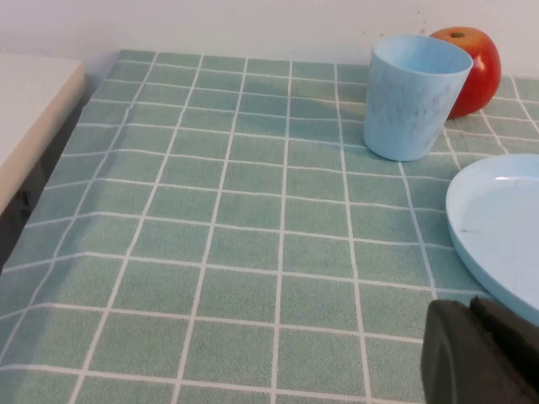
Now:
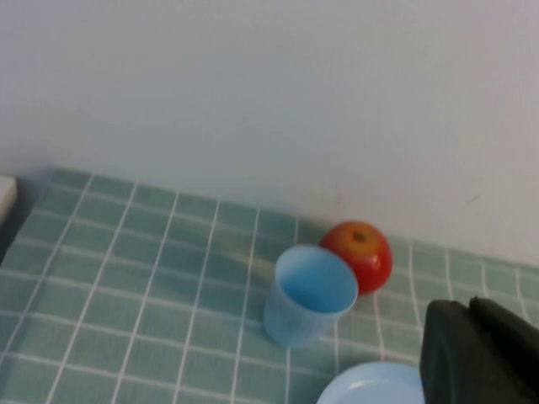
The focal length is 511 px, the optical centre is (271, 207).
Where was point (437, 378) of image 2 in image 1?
on the gripper
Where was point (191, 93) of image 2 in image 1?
out of view
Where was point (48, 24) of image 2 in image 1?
out of view
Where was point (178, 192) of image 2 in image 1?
[247, 58]
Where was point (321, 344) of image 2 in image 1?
[436, 156]
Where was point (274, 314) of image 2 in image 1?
[379, 116]
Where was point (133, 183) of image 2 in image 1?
[199, 55]
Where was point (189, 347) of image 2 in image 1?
[289, 166]
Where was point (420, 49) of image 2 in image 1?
out of view
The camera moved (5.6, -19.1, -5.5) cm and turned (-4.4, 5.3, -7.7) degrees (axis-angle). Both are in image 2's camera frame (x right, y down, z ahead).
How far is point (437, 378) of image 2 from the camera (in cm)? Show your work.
Same point in image 1: it moves with the camera, so can't triangulate
Estimated depth ~ 10.5 cm
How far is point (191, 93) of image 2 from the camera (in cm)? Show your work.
Same point in image 1: out of view, so can't triangulate
Estimated depth ~ 50.5 cm
